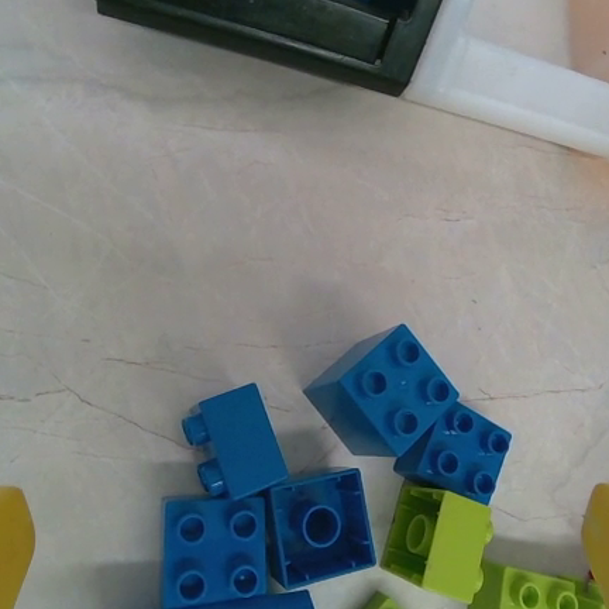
- To pick up the blue lego seen at (320, 540), how wide is it across?
- 33 millimetres
- How far is the blue brick seen at (384, 392) located from the blue lego seen at (320, 540)?
- 53 millimetres
